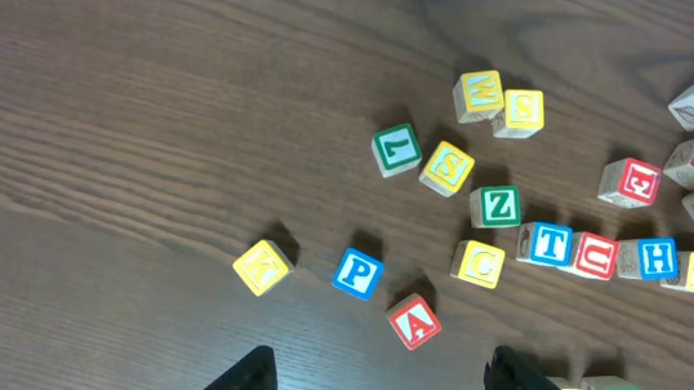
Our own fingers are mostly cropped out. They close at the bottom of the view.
**Question:** The gripper needs to line up with the yellow cube near 262,266; what side-to-side move does that take? Use centimetres. Roughly is fine. Just the number. Count left as positive.
**Answer:** +8

**Question:** With 8 cm more along my pointing direction, would I still be short of the yellow cube near 262,266?
**Answer:** yes

